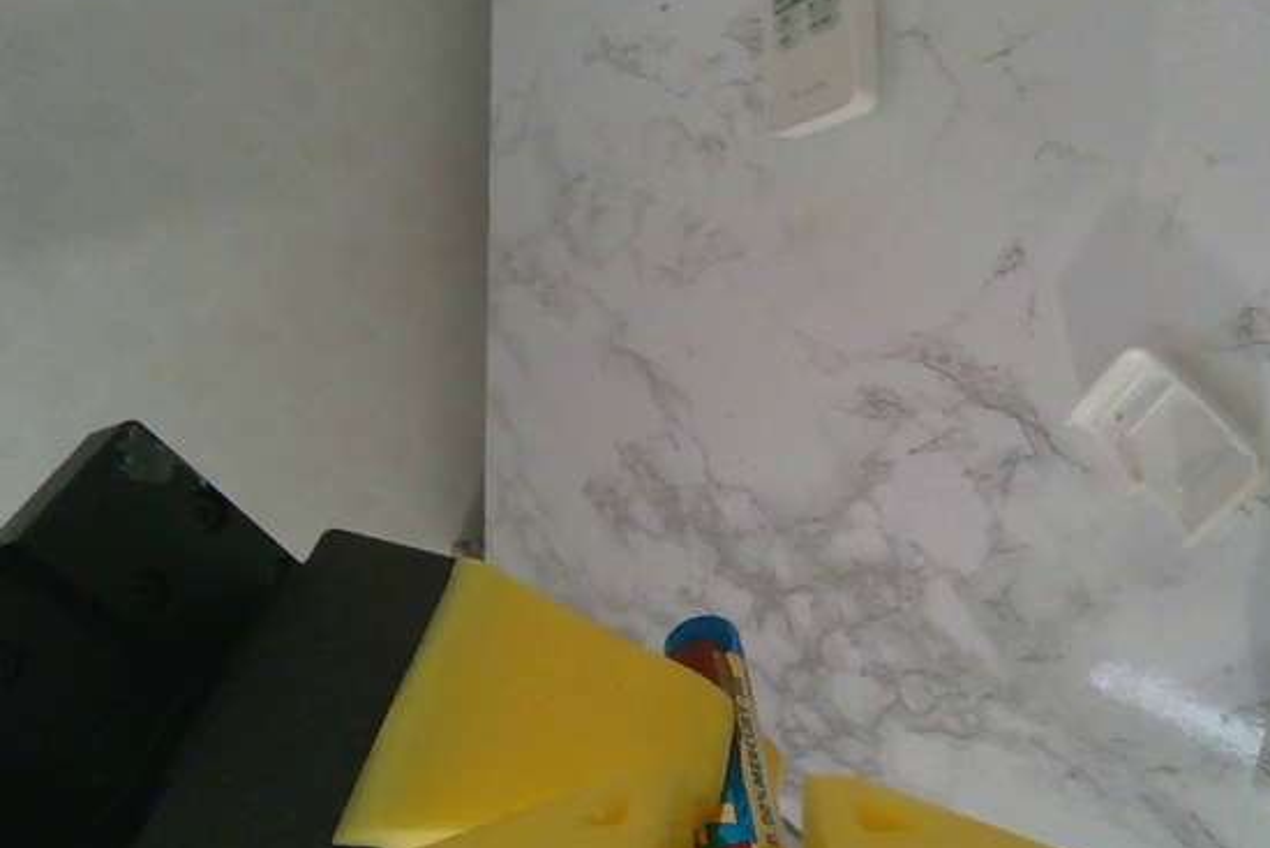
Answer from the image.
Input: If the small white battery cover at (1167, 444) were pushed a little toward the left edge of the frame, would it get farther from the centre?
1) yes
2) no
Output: 2
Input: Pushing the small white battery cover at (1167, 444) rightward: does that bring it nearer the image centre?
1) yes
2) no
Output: 2
